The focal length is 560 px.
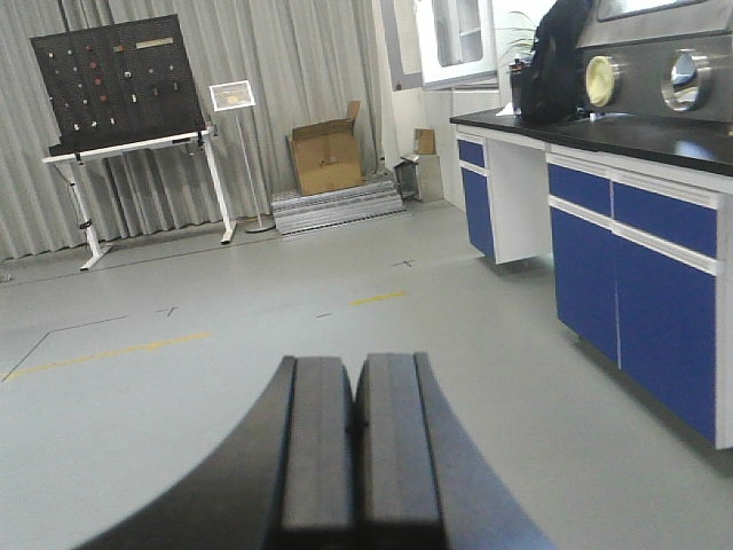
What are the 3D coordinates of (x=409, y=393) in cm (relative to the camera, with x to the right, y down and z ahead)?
(1.0, 2.6, 10.0)

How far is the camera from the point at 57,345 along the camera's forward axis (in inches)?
108.52

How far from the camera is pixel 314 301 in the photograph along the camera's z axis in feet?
9.069

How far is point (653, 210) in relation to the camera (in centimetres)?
135.7

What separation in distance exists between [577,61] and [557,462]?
48.95 inches

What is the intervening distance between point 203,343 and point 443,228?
1795 mm

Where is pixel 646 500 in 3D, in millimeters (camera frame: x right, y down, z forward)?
(659, 567, 1284)

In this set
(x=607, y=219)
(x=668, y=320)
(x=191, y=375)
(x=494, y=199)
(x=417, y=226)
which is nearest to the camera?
(x=668, y=320)

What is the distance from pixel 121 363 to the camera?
2.424 meters

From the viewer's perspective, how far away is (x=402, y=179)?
4.525m

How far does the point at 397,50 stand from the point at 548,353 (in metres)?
2.307

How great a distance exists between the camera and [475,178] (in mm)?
2679

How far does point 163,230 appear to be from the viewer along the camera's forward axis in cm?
478.4

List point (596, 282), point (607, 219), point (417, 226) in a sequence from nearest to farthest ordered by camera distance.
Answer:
1. point (607, 219)
2. point (596, 282)
3. point (417, 226)

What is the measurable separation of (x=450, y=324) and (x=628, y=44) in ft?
3.900

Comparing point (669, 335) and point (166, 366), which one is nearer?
point (669, 335)

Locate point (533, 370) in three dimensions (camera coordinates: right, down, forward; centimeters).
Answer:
(58.9, 40.1, 186.9)

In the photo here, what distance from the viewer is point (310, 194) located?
14.188 ft

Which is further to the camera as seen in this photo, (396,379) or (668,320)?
(668,320)

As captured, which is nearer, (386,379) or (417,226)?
(386,379)

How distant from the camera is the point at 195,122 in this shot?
12.989 ft

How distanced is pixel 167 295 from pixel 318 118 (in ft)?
7.222

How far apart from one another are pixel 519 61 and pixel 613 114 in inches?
21.39
